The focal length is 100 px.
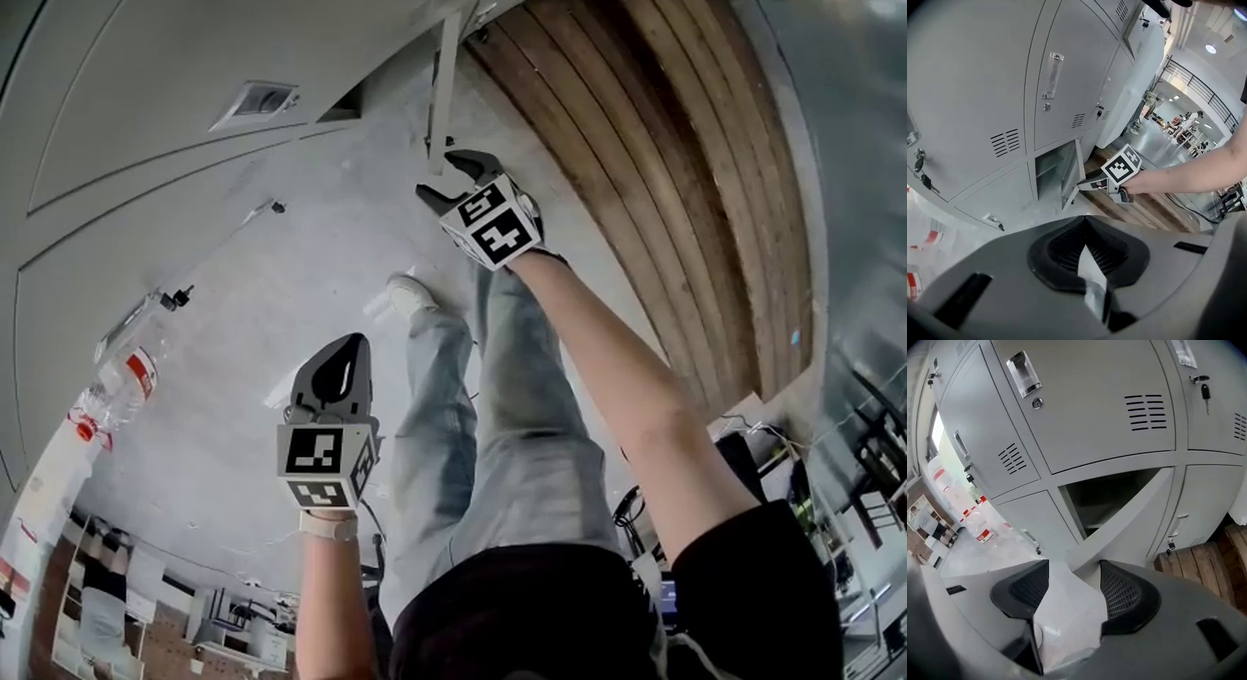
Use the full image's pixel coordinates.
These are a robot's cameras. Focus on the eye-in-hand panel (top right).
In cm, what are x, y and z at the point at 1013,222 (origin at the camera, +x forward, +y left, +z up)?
(53.1, 39.4, -32.2)

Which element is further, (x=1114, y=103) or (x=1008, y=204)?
(x=1114, y=103)

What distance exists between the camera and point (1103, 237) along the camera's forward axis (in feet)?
0.25

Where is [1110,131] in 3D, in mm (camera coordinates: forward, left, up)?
(708, -258, 296)

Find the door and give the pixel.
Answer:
(1069,175)

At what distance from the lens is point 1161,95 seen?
11.027 feet

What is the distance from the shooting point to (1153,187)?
8.61 inches

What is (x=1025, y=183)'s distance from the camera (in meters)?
0.40

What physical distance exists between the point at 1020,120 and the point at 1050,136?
5.32 inches

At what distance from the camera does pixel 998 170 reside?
0.818 feet

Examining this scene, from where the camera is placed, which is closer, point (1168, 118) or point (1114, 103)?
point (1114, 103)

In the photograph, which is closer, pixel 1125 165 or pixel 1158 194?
pixel 1125 165

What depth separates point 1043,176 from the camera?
781 millimetres

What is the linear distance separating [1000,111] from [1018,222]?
66.4 cm

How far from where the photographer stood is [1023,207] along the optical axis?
0.52 metres

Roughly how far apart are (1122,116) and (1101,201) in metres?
0.67

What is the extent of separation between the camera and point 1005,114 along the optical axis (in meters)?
0.17

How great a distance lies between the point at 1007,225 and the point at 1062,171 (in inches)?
20.46
